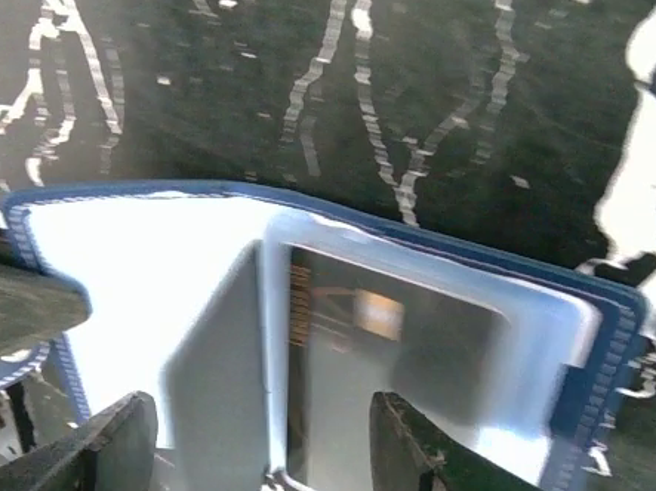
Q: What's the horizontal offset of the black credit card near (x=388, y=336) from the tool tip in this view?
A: Right: 0.031 metres
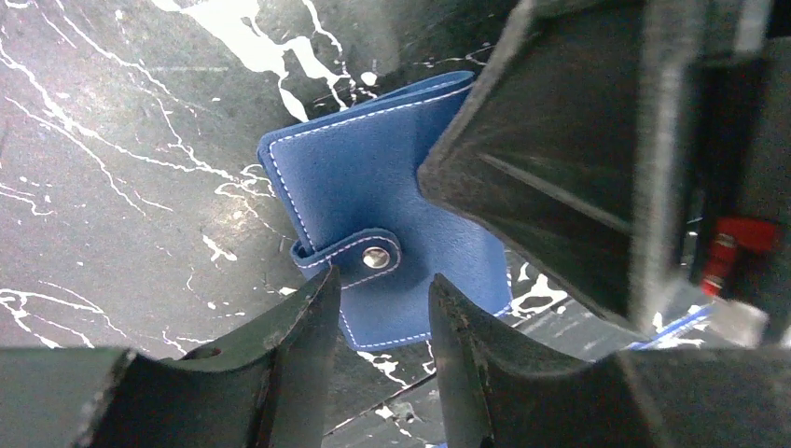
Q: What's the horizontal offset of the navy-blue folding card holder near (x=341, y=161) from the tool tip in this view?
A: Left: 0.013 metres
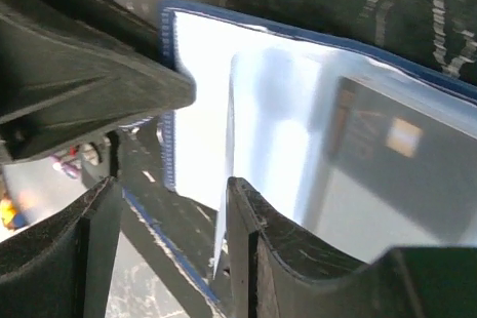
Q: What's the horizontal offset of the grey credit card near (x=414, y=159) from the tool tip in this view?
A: Right: 0.075 metres
